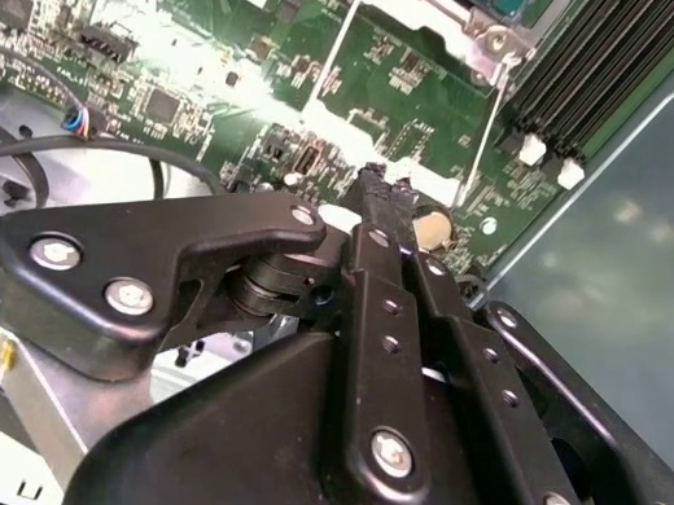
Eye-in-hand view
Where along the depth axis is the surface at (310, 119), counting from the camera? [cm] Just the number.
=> 20.3
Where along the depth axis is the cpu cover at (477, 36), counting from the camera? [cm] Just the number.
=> 18.1
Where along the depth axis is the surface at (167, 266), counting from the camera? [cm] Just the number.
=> 7.9
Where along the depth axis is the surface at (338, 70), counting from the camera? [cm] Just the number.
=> 19.3
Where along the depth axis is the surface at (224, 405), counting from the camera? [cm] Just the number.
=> 6.5
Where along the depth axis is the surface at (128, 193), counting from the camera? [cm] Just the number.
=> 23.6
